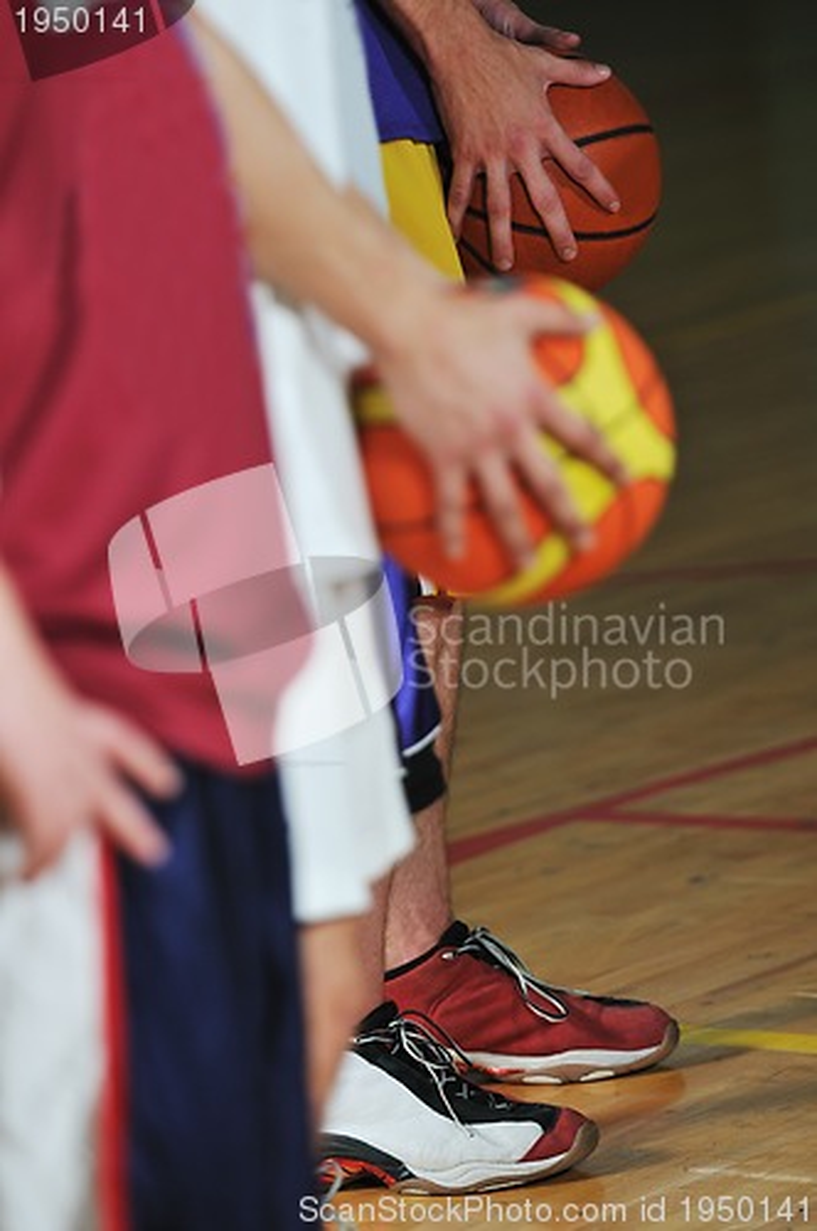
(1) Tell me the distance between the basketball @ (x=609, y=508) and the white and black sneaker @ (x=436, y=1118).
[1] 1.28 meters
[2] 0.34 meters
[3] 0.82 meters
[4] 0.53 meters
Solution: 1
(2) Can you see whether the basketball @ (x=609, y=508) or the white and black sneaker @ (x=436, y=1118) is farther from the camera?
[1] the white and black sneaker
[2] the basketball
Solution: 1
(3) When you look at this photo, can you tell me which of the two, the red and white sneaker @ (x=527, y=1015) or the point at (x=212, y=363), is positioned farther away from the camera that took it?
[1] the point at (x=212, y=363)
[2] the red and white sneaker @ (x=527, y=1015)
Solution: 2
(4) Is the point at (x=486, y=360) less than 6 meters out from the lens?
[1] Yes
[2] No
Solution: 1
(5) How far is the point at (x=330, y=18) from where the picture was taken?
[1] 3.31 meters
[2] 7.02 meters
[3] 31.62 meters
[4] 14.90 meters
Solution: 1
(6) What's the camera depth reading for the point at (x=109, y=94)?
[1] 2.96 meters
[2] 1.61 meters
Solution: 1
